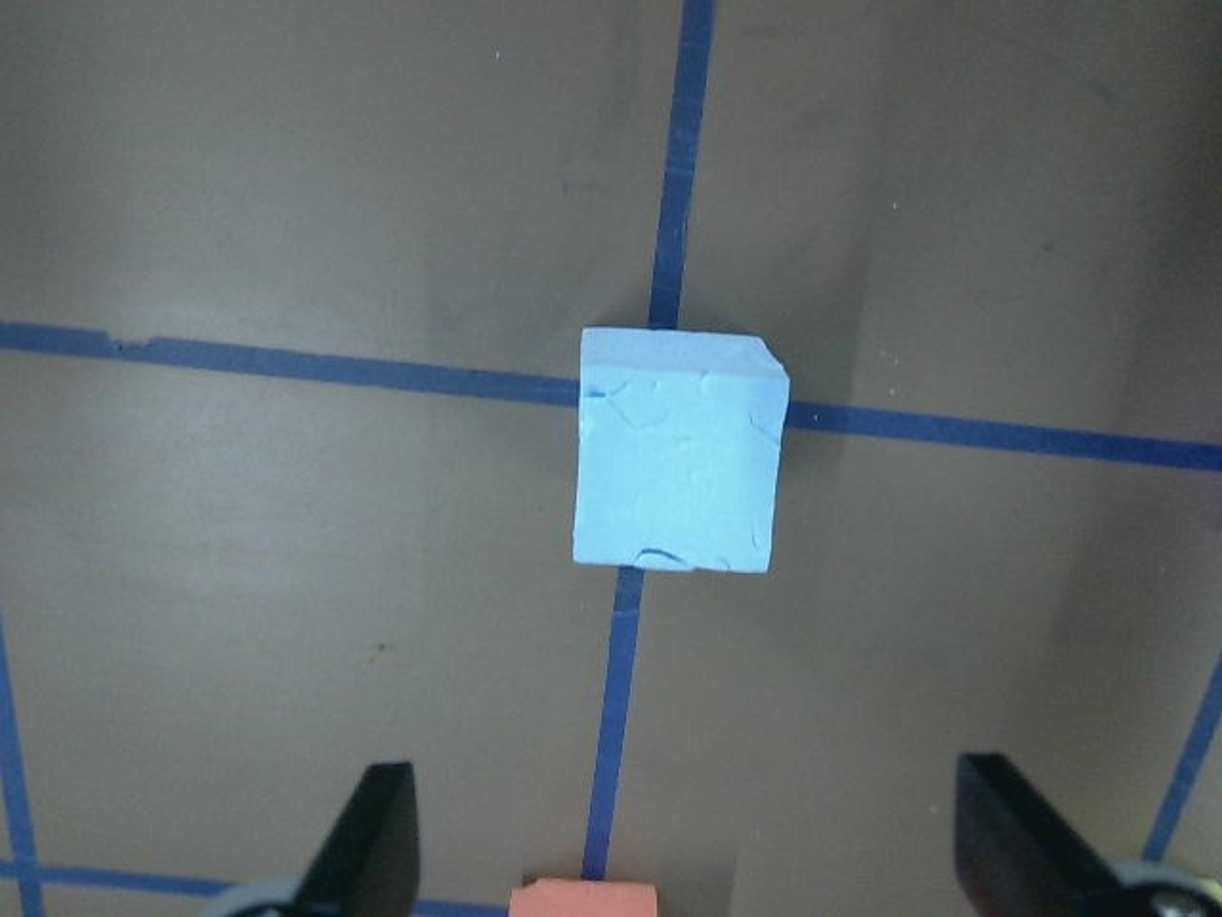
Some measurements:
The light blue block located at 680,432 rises 6 cm from the table.
